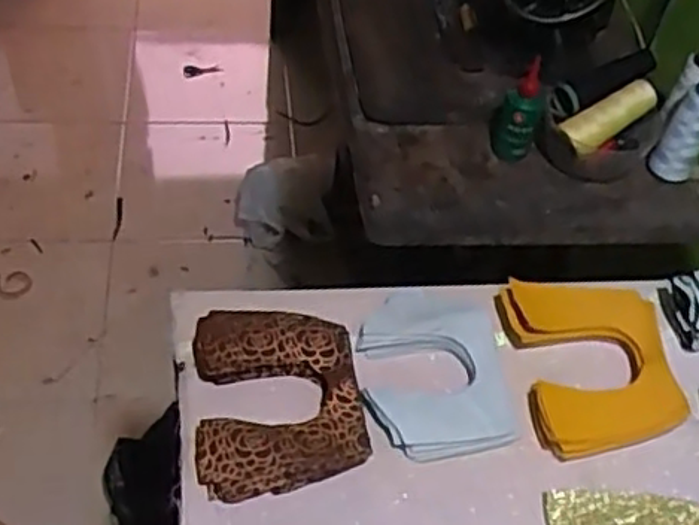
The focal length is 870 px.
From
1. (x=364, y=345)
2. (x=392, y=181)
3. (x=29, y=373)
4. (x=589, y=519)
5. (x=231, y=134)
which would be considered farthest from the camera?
(x=231, y=134)

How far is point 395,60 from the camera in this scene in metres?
1.04

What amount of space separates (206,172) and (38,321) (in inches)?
24.56

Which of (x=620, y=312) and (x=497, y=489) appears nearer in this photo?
(x=497, y=489)

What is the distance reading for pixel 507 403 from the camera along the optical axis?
729mm

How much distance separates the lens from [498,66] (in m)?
1.05

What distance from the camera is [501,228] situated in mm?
924

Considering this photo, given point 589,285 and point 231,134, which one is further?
point 231,134

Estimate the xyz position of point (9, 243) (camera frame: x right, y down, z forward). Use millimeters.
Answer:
(-738, -40, 1853)

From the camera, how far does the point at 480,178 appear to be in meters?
0.97

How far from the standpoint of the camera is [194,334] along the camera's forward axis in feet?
2.48

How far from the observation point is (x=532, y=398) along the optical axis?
728 millimetres

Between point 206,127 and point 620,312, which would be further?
point 206,127

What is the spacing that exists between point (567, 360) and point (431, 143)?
32.1 cm

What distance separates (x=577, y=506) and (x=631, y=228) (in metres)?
0.35

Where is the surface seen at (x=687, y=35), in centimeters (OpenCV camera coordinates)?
(41.0, -27.6, 107.4)

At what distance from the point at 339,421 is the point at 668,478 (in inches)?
10.49

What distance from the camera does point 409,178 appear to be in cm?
94.5

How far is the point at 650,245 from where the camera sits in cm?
91.0

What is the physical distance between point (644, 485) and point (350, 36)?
62.1 cm

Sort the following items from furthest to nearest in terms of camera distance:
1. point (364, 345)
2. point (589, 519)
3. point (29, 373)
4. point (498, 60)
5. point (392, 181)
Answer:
point (29, 373), point (498, 60), point (392, 181), point (364, 345), point (589, 519)

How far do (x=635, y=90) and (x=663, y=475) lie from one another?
0.44 metres

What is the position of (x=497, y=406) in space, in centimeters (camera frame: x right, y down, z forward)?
(12.2, 11.9, 72.7)
